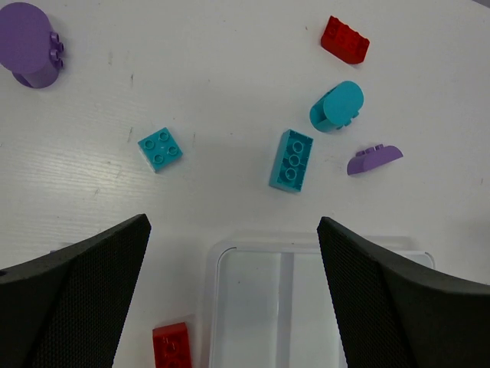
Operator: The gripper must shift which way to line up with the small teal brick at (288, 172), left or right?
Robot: right
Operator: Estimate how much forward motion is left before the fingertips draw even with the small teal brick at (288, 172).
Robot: 0.141 meters
